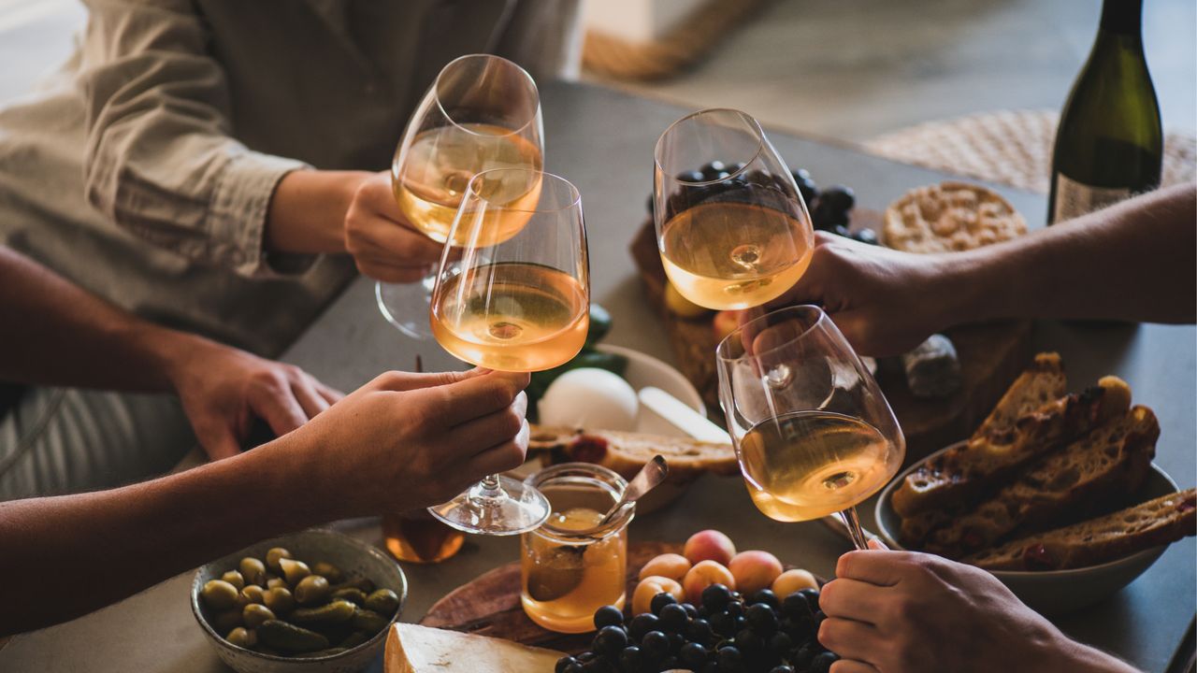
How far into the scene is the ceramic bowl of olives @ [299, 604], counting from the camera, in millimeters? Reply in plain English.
The distance from the camera to the ceramic bowl of olives @ [299, 604] is 808 mm.
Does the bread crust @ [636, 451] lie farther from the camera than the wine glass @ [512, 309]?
Yes.
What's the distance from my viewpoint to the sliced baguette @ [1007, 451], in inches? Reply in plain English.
The range from the camera to the sliced baguette @ [1007, 451] is 33.6 in.
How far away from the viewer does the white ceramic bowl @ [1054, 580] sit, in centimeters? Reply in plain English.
The z-distance from the camera to the white ceramic bowl @ [1054, 580] is 80.2 cm.
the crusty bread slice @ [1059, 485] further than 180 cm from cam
No.
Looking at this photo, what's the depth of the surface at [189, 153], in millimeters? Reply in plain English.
From the lens, the surface at [189, 153] is about 1073 mm away.
